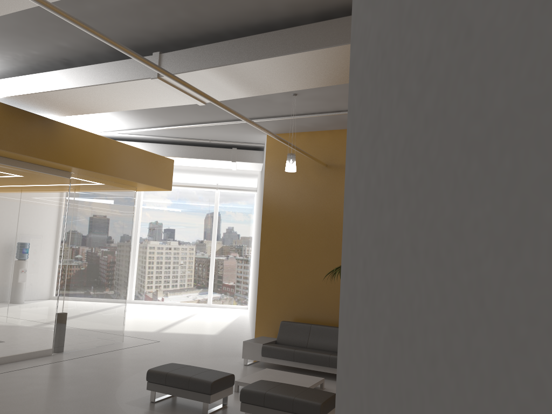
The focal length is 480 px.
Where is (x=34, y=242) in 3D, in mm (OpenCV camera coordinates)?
(-4112, 611, 8149)

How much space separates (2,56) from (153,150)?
4.55m

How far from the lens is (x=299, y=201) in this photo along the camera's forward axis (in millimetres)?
9542

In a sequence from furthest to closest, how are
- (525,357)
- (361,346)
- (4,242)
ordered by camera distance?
(4,242) > (361,346) > (525,357)

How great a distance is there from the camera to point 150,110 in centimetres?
883

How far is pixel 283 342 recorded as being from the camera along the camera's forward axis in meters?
8.78

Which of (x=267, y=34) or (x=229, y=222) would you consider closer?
(x=267, y=34)

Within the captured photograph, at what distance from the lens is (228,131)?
10.0 metres

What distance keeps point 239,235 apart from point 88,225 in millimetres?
8986

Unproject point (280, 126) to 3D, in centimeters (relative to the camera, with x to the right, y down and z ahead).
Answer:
(9, -158, 942)

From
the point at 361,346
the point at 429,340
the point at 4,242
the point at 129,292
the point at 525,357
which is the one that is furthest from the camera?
the point at 129,292

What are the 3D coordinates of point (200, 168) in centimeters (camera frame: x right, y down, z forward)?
(-230, -117, 1450)

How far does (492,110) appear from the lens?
2.42 feet

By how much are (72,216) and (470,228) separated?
9025 mm

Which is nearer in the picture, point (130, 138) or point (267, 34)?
point (267, 34)

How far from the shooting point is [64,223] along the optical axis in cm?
869

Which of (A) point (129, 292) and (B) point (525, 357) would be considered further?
(A) point (129, 292)

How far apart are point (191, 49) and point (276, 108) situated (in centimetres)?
285

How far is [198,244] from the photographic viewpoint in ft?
58.1

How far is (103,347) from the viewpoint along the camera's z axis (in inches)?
367

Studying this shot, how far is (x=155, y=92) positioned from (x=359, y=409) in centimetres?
569

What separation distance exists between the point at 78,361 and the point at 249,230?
10246mm

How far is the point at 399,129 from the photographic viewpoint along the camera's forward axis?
1190 millimetres
